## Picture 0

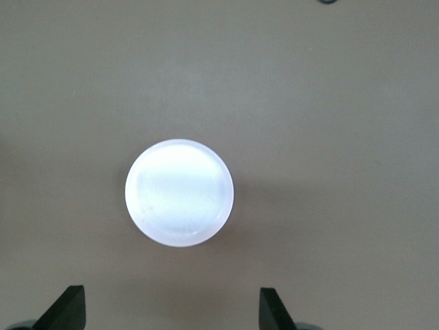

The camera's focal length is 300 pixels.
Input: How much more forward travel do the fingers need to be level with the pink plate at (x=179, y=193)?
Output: 36.1 cm
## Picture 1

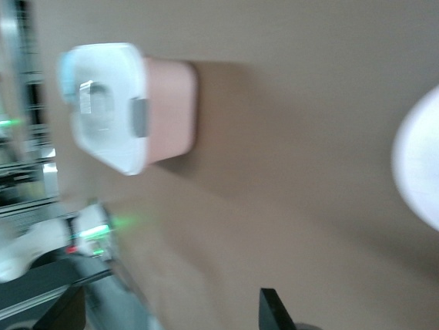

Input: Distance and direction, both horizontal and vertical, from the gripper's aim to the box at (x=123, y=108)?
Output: 11.4 cm left; 15.6 cm up
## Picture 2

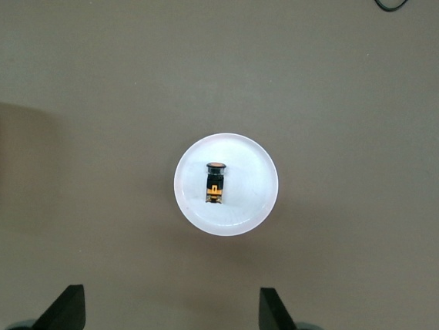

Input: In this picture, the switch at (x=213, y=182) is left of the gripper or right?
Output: right
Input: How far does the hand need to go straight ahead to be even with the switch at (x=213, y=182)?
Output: 35.4 cm
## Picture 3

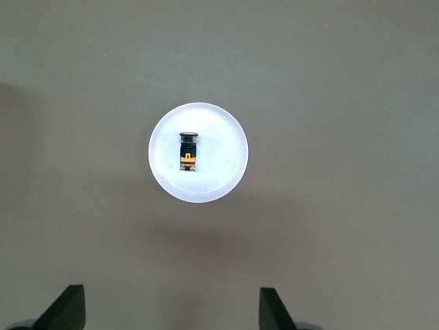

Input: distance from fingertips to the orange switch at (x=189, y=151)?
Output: 38.9 cm
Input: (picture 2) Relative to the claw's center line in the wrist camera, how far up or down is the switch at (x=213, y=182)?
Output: 2.6 cm up
